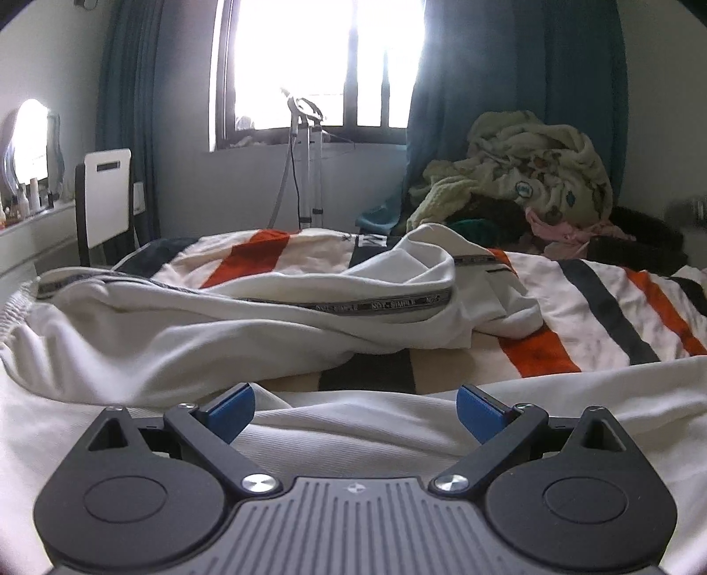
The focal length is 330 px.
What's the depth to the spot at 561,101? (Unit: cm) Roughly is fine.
132 cm

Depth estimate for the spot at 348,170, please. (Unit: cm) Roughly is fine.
158 cm

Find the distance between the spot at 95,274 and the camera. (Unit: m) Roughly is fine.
0.33 m

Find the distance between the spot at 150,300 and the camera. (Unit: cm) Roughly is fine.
29 cm

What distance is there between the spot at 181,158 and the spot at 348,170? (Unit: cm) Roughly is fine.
97 cm

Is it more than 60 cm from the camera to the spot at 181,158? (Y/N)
Y

